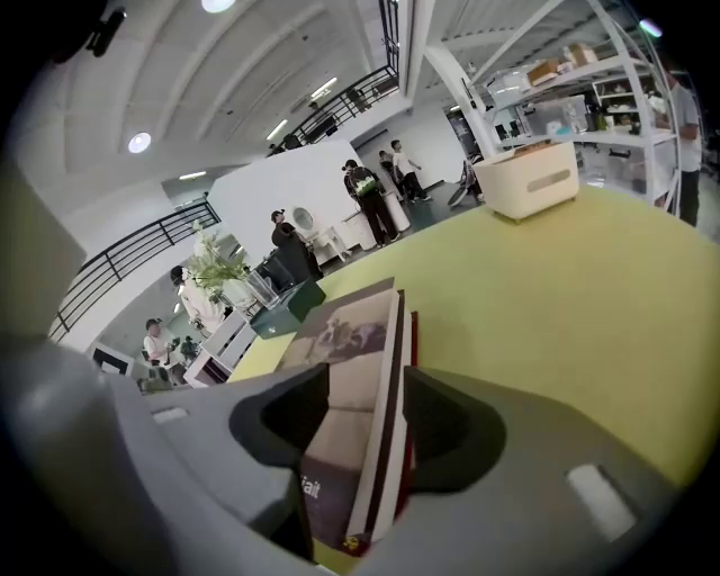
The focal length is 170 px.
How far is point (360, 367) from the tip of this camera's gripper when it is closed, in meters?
0.03

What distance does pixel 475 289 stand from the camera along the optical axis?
225 mm

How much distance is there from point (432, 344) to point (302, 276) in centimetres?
147.2

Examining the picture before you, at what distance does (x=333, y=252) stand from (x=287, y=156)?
7.470 ft

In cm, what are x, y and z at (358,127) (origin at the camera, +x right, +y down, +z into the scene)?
(-16.1, -383.1, 330.6)

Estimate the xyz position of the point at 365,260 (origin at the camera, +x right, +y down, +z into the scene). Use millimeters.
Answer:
(1, -80, 590)

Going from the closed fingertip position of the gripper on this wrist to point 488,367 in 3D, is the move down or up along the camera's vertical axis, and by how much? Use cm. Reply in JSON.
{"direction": "down", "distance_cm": 3.2}

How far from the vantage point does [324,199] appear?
3.21 m

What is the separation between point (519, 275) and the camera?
0.19 m

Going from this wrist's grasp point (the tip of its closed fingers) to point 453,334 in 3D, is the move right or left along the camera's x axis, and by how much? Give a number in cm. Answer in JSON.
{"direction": "right", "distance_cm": 11.8}

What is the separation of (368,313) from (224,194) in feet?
17.06

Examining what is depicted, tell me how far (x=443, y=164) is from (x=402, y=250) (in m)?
5.72

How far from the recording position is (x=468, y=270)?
265mm

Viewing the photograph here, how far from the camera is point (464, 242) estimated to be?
336 mm

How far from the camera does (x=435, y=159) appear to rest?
4.26m

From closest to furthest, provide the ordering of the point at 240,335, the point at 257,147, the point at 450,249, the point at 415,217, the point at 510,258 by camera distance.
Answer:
the point at 510,258 → the point at 450,249 → the point at 240,335 → the point at 415,217 → the point at 257,147

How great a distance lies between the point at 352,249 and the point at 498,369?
384.4cm

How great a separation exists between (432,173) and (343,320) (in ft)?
19.49

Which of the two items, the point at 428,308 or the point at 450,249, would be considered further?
the point at 450,249

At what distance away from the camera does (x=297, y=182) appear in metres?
3.04

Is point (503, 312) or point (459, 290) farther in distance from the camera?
point (459, 290)

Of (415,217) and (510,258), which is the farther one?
(415,217)

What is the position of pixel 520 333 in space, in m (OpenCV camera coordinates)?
(0.166, 0.054, 0.140)

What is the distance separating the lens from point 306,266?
54.70 inches

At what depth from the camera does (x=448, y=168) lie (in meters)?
4.36

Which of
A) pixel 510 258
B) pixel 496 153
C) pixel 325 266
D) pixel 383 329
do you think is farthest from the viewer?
pixel 325 266

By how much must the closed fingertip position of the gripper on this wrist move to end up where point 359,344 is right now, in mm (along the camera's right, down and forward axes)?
(2, 5, 49)
